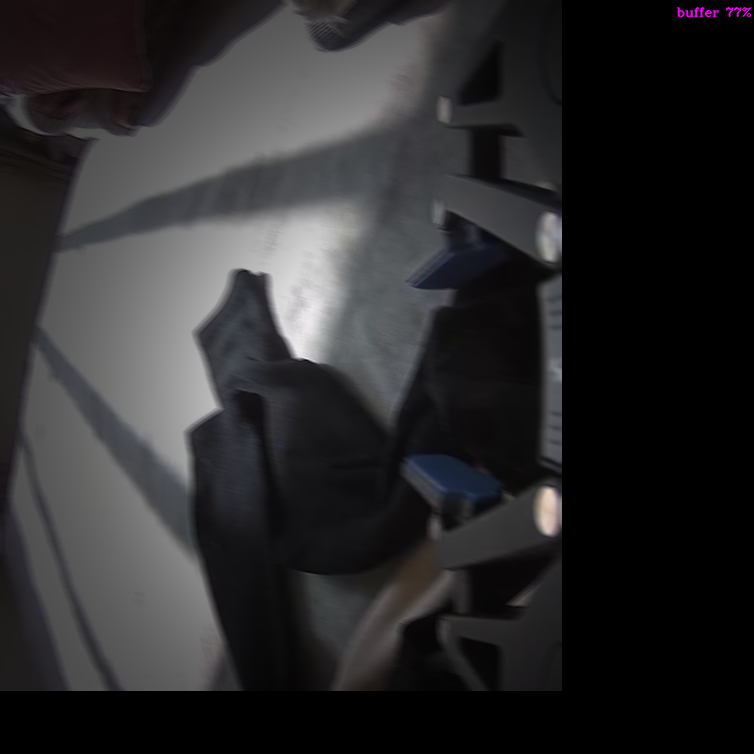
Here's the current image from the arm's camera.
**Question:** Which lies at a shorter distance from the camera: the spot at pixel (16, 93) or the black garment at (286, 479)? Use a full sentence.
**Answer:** Comparing how far the spot at pixel (16, 93) and the black garment at (286, 479) are from the camera, the nearer is the black garment at (286, 479).

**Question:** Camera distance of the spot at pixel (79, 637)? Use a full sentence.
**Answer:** Seen from the camera, the spot at pixel (79, 637) lies at a depth of 63.9 centimetres.

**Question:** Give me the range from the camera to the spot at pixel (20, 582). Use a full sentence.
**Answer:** Relative to the camera, the spot at pixel (20, 582) sits at a depth of 121.0 centimetres.

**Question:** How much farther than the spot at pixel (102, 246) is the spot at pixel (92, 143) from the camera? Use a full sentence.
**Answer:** Along the optical axis, the spot at pixel (92, 143) is offset behind the spot at pixel (102, 246) by 43.6 centimetres.

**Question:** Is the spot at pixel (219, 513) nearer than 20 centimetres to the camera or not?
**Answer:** No.

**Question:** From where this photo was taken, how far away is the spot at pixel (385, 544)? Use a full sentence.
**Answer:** Looking through the camera, the spot at pixel (385, 544) is about 19.6 centimetres away.

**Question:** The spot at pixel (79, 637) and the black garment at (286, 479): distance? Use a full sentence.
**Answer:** Measured point to point, the spot at pixel (79, 637) and the black garment at (286, 479) are 65.4 centimetres apart.

